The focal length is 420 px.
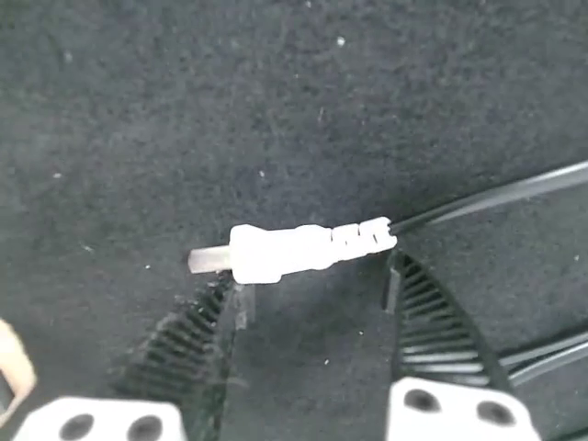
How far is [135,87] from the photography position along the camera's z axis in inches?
3.76

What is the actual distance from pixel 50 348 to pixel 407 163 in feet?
0.385

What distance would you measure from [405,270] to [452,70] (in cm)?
5.2

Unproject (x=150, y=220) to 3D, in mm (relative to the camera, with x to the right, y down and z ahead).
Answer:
(-37, 1, 110)

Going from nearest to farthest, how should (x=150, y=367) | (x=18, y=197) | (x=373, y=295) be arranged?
1. (x=150, y=367)
2. (x=18, y=197)
3. (x=373, y=295)

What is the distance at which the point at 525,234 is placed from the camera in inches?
4.84

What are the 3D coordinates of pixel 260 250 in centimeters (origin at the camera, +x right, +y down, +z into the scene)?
(-0.8, 1.0, 11.4)

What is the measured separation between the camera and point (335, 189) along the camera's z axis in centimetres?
11.2

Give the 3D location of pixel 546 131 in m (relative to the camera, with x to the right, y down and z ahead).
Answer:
(0.067, -0.022, 0.109)

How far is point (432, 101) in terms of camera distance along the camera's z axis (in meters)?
0.103

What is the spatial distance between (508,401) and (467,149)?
62 millimetres

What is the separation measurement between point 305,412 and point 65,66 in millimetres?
131

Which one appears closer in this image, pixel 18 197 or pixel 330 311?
pixel 18 197

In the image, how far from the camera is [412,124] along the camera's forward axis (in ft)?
0.345

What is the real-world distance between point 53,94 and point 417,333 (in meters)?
0.098

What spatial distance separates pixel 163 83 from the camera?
0.096 meters

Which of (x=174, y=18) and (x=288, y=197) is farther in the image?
(x=288, y=197)

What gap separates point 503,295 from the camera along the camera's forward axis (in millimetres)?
133

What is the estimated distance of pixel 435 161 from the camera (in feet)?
0.361

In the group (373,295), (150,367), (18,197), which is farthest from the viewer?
(373,295)

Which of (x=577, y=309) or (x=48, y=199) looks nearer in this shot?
(x=48, y=199)

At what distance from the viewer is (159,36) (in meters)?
0.091
